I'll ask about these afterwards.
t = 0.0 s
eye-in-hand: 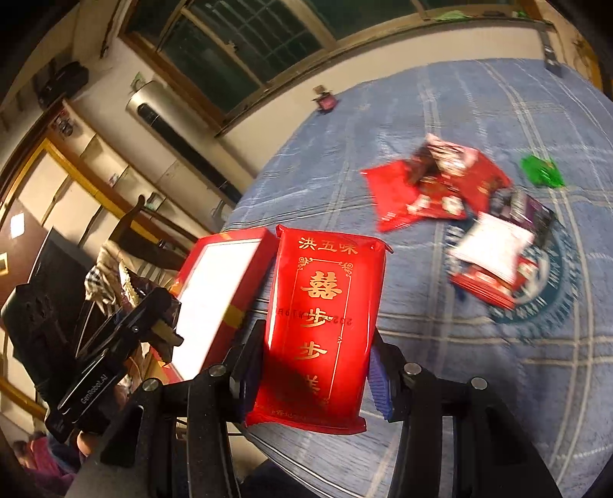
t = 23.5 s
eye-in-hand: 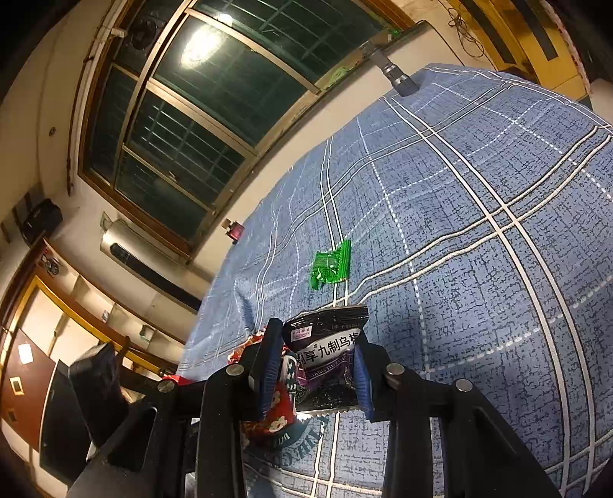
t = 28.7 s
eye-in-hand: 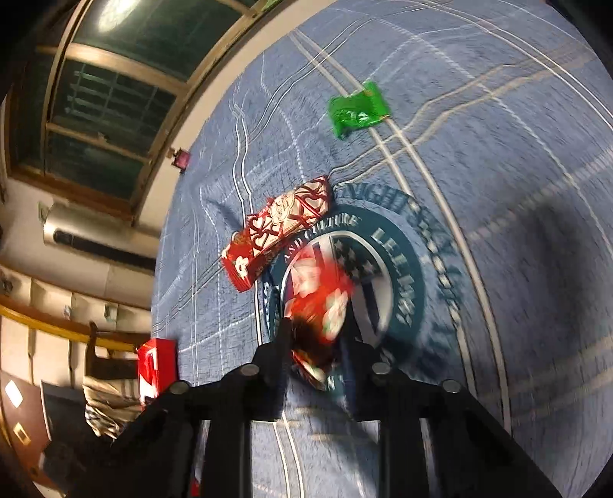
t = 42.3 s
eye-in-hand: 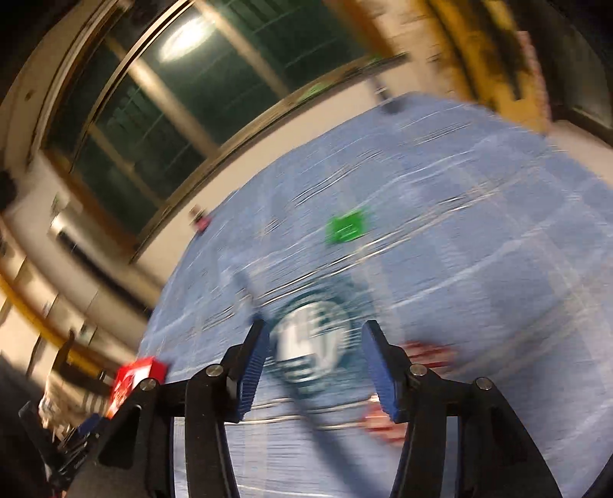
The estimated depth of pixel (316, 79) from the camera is 112.9 centimetres.
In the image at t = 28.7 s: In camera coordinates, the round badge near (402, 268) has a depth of 11.4 centimetres.
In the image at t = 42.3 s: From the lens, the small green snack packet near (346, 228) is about 28.1 centimetres away.
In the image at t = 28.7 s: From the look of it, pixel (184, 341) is 28.9 centimetres from the camera.
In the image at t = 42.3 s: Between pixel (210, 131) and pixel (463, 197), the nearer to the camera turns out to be pixel (463, 197).
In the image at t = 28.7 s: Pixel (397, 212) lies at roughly 12.3 centimetres from the camera.
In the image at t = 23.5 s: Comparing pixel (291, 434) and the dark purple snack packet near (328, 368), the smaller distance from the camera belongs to the dark purple snack packet near (328, 368).
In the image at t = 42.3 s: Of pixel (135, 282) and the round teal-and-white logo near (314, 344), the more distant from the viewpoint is pixel (135, 282).
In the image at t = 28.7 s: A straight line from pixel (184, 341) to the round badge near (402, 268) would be 30.9 centimetres long.
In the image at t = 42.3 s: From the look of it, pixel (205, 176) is 139.2 centimetres from the camera.
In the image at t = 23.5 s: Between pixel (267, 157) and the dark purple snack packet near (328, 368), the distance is 147.8 centimetres.
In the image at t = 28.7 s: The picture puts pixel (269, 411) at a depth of 6.4 centimetres.
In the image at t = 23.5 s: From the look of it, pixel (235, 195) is 160.7 centimetres from the camera.
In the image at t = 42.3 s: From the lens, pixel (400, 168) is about 27.4 centimetres away.
